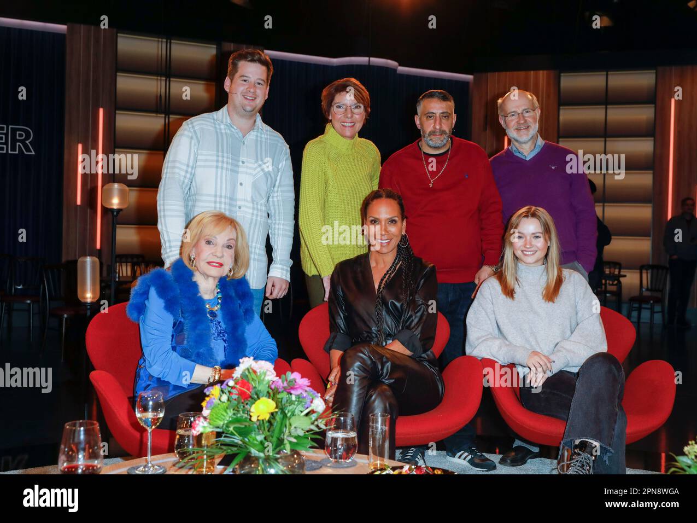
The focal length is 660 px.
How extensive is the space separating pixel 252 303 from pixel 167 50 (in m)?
6.48

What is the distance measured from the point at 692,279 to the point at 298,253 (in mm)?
5566

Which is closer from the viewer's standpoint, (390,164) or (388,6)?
(390,164)

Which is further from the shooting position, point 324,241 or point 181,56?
point 181,56

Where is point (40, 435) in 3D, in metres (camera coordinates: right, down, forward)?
(-1.73, 0.97, 3.69)

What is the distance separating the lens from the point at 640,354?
6.65 meters

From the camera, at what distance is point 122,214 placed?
9004 millimetres

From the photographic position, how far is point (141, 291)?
251cm

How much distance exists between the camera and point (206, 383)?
8.22 feet

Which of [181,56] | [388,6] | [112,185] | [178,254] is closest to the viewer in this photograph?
[178,254]

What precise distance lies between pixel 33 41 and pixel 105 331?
23.5 feet

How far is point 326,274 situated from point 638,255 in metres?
8.04

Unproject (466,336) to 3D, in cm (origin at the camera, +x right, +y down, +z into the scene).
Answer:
(56, 35, 310)

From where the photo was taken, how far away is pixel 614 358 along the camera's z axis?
261 centimetres

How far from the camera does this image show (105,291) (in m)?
7.34

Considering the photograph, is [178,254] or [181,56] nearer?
[178,254]

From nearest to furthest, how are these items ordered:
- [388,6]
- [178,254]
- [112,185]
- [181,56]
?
1. [178,254]
2. [112,185]
3. [388,6]
4. [181,56]

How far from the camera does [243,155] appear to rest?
10.2ft

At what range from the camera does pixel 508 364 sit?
2921 mm

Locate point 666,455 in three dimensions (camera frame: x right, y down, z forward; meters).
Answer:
(1.70, 1.04, 3.51)

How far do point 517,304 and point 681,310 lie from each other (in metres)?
7.04

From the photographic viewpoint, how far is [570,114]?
10.1m

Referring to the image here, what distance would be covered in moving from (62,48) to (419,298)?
7.52 m
